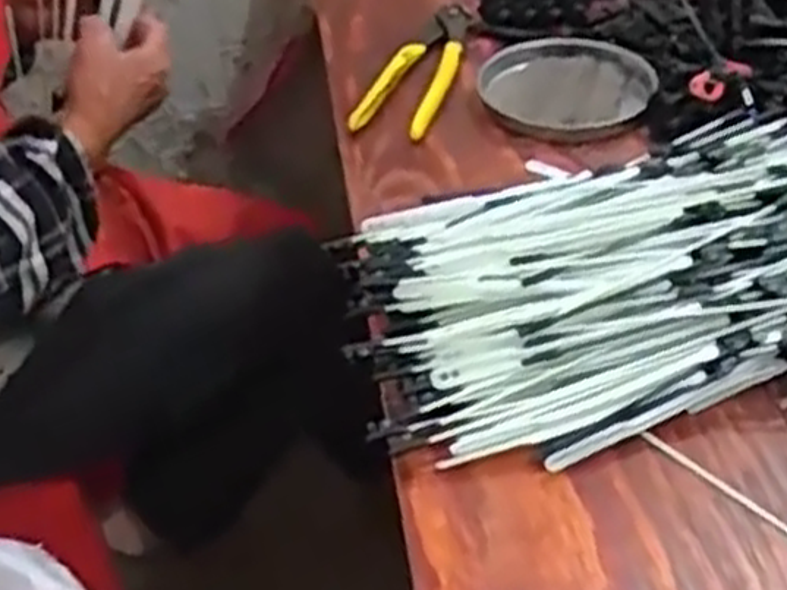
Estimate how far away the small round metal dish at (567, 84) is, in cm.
83.3
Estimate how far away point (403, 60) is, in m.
0.859
